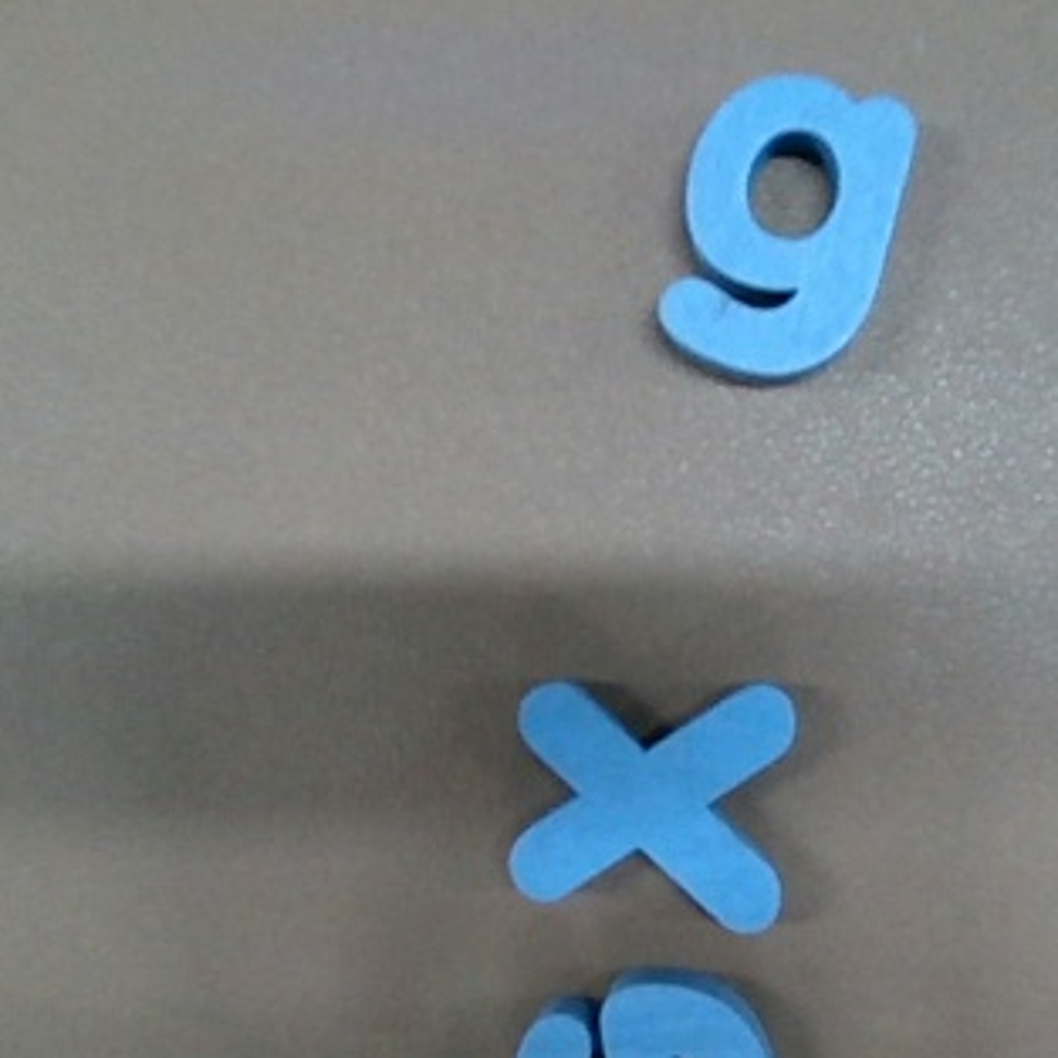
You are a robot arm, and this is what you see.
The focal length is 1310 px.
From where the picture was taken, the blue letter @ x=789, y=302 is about 14.3 centimeters away.
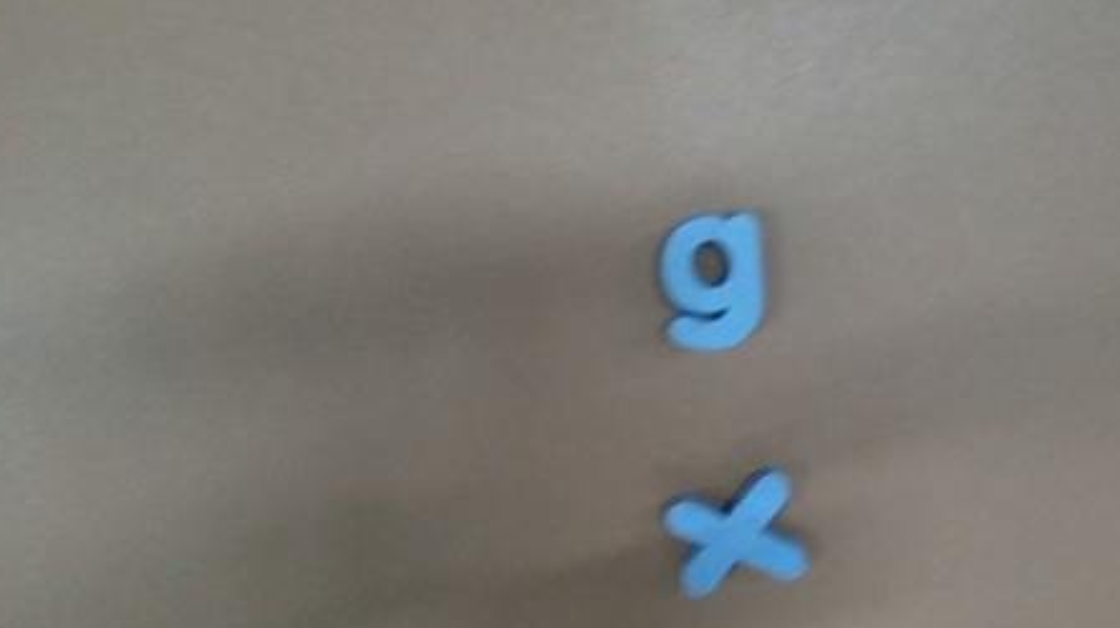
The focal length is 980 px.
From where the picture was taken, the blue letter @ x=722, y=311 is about 24.0 centimeters away.
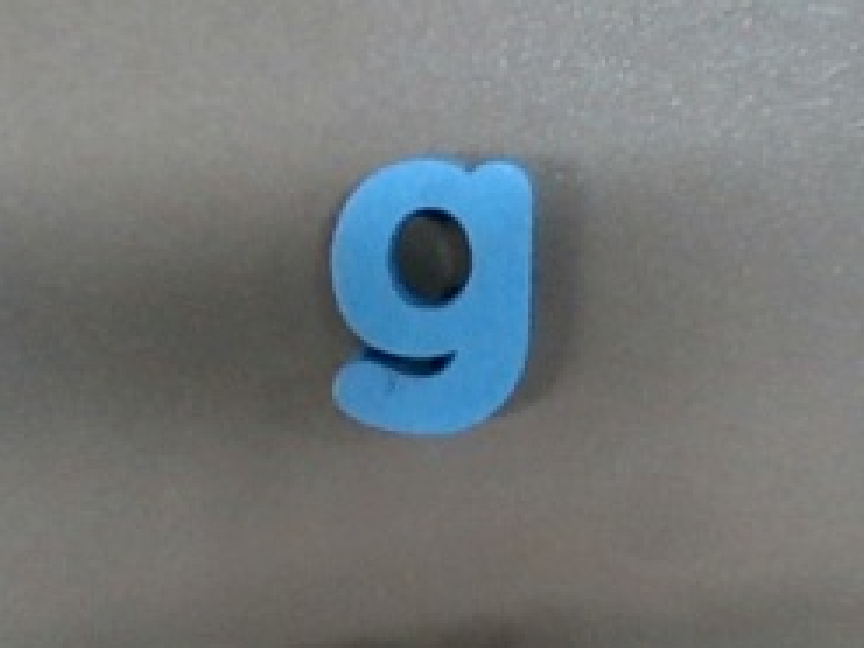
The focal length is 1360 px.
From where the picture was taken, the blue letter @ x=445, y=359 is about 16.2 centimeters away.
